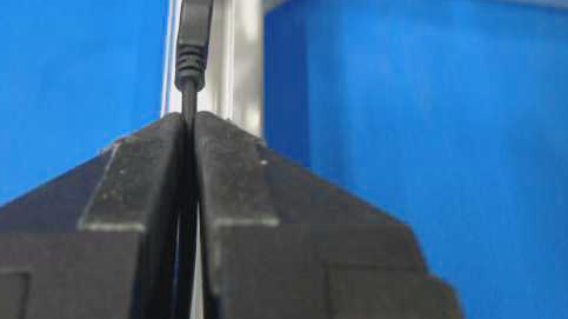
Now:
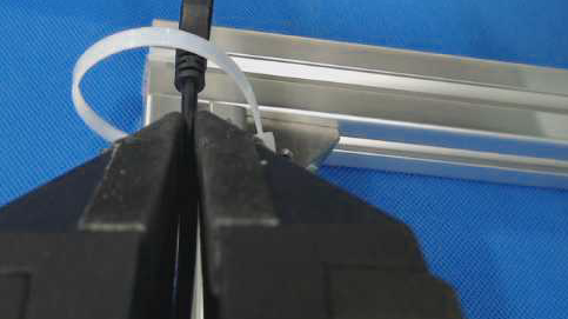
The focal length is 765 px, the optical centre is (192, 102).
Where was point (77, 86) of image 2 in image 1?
out of view
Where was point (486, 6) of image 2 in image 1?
out of view
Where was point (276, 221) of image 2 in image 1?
on the gripper
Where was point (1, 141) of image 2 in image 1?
out of view
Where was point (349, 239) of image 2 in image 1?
on the gripper
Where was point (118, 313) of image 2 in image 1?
on the gripper
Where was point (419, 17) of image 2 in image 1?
out of view
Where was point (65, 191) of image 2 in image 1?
on the gripper
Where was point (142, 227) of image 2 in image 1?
on the gripper
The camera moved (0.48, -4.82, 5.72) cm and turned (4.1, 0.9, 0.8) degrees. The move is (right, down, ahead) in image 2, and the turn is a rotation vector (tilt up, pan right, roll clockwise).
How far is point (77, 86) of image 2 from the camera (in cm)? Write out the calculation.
In image 1: out of view, so can't triangulate
Estimated depth ≈ 17.2 cm
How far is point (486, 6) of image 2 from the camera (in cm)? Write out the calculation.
In image 1: out of view, so can't triangulate
Estimated depth ≈ 30.4 cm
